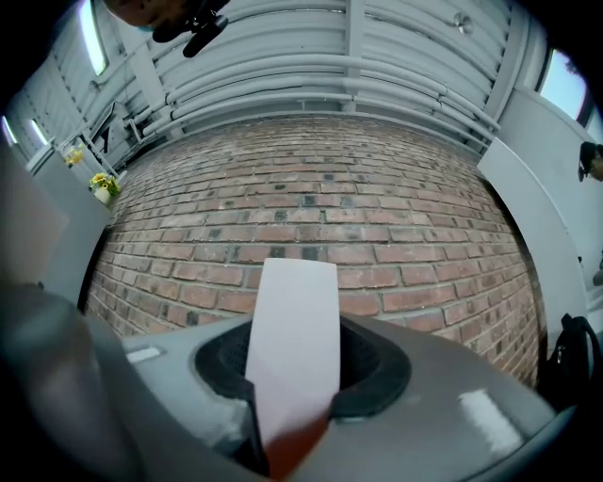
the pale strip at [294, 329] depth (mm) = 73
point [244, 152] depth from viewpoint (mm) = 615
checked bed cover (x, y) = no checked bed cover visible
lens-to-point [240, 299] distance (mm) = 292
